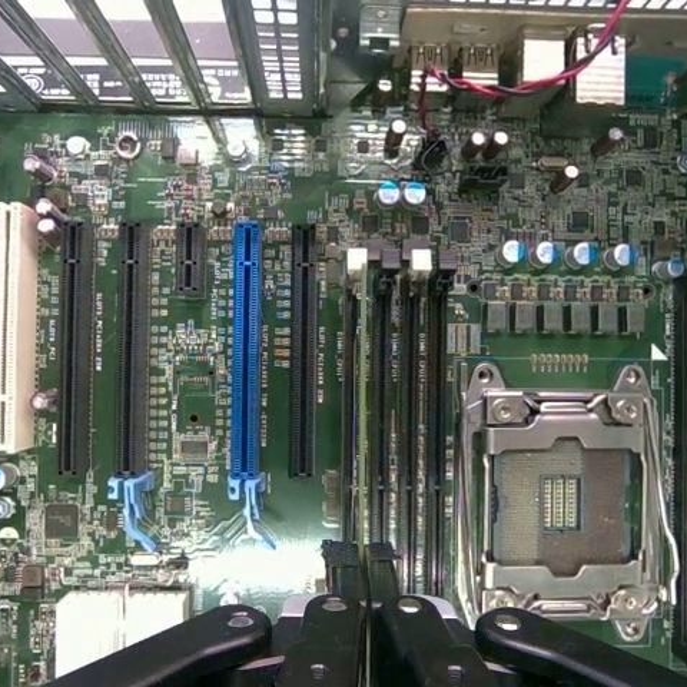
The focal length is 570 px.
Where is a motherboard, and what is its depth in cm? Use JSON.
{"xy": [281, 337], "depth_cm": 20.7}
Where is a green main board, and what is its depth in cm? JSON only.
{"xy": [315, 175], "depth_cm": 20.9}
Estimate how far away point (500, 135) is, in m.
0.199
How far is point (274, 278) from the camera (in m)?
0.208
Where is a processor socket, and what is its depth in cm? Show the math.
Pixel: (560, 487)
Endpoints: (458, 499), (664, 503)
Size in pixels = √((664 - 458)² + (503 - 499)²) = 206 px
Physical size ≈ 7.7 cm
Depth = focal length × physical size / size in pixels = 570 × 7.7 / 206 = 21.3 cm
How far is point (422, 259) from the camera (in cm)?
19.1
